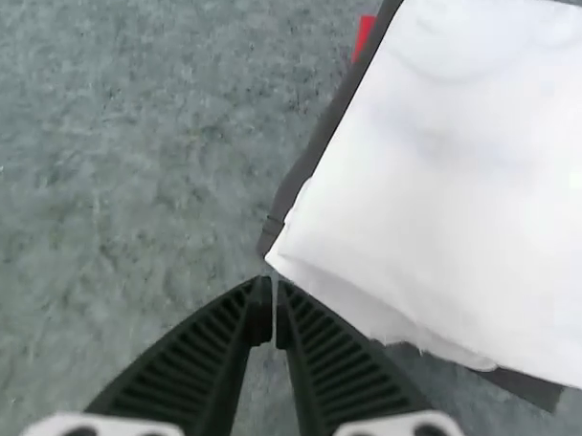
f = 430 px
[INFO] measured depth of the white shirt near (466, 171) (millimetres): 187
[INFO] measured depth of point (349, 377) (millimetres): 90
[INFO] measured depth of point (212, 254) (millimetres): 249
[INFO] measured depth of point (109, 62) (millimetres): 278
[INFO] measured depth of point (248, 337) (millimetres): 116
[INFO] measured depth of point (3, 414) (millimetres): 225
